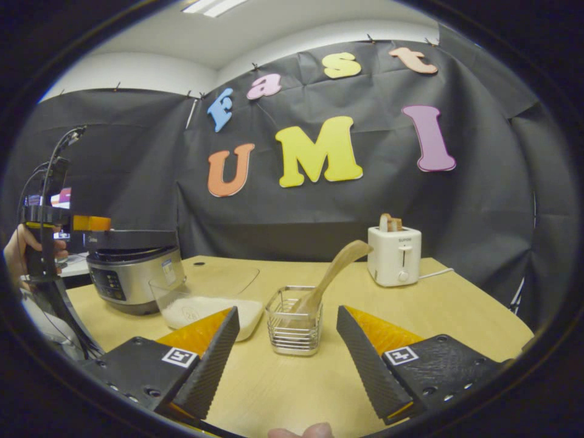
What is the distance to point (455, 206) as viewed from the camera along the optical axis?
1.778 feet

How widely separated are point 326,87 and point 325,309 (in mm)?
1013

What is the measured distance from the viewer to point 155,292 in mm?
306

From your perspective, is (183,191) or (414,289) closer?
(414,289)

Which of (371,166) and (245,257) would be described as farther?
(245,257)

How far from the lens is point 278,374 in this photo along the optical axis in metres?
0.20

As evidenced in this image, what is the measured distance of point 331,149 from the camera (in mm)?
744

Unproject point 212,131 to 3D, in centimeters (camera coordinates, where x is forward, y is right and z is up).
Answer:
(113.1, -51.3, 67.3)

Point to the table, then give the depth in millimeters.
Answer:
[444, 310], 285 millimeters

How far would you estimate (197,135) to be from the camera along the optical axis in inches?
47.41

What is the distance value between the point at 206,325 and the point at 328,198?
2.297ft

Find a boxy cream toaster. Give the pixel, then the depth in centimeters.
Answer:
[395,252], 46.2 centimeters

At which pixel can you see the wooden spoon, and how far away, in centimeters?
[330, 274], 24.9 centimeters

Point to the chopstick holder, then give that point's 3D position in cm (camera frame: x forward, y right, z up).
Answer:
(294, 320), at (25.5, 0.4, -16.4)

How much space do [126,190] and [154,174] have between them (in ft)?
0.82

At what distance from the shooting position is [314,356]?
0.778 ft

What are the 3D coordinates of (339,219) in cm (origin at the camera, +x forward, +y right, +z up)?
(73.1, 17.6, -0.1)

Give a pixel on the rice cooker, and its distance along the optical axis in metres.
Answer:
[131,264], 0.317 metres

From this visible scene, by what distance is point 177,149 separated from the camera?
1.25 m

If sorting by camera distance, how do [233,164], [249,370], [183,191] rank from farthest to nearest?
[183,191]
[233,164]
[249,370]

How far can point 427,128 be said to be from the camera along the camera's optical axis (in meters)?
0.55

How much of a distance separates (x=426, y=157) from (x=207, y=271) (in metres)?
1.00
